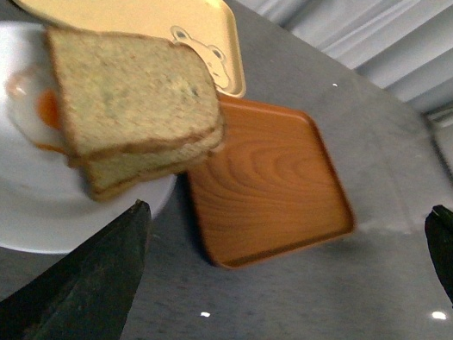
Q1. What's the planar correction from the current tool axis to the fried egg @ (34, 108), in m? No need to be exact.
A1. 0.18 to the left / 0.04 down

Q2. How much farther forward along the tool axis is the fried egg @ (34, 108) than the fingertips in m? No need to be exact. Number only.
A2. 0.17

